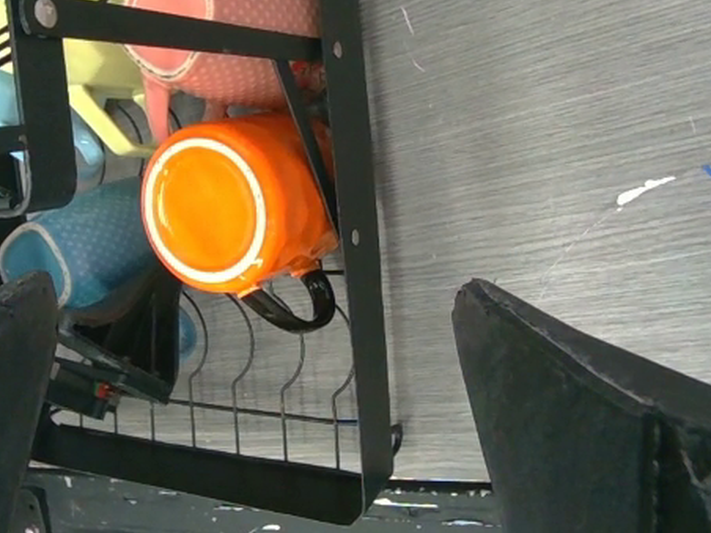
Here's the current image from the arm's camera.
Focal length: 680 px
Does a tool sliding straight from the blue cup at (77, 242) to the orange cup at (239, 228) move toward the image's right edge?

Yes

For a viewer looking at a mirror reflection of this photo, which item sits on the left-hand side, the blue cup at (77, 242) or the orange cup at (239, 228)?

The orange cup

